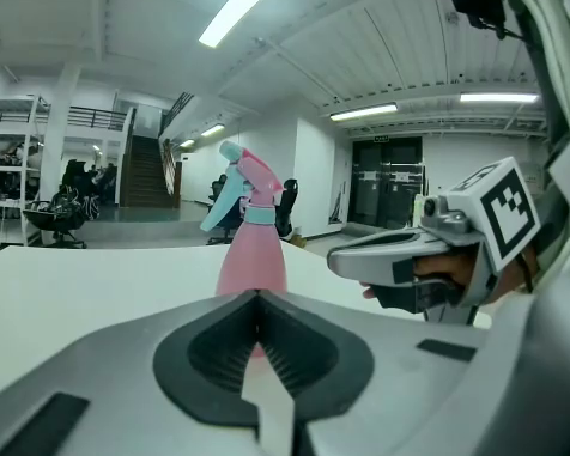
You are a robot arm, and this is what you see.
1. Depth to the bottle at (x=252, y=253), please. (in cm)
16.1
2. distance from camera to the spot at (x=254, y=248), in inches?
6.4
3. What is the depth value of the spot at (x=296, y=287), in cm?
41.0
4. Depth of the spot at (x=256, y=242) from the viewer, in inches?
6.4
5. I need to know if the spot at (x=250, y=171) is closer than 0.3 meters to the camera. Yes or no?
yes
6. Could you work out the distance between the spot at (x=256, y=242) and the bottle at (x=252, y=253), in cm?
1.1
